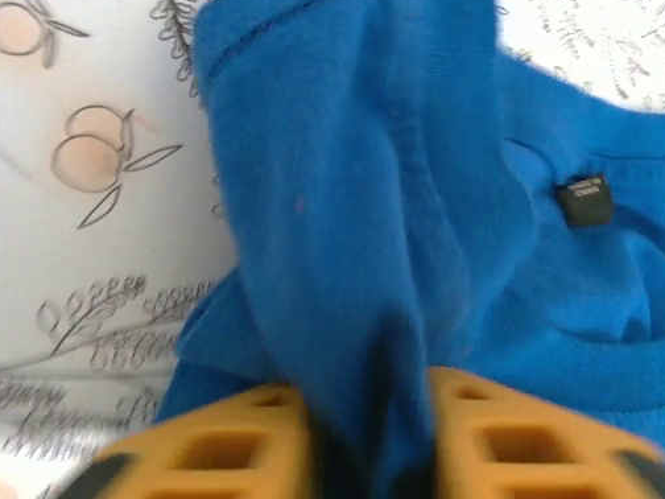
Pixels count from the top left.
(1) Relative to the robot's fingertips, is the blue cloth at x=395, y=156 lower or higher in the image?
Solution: higher
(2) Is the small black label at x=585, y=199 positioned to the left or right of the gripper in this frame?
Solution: right
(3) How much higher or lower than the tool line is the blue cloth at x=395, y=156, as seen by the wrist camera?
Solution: up 0.041 m
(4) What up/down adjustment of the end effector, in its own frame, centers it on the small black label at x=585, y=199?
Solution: up 0.013 m
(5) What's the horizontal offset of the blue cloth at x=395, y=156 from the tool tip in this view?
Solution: right 0.004 m
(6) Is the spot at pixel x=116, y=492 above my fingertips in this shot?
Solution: no
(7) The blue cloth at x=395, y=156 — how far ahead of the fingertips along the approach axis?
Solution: 0.013 m
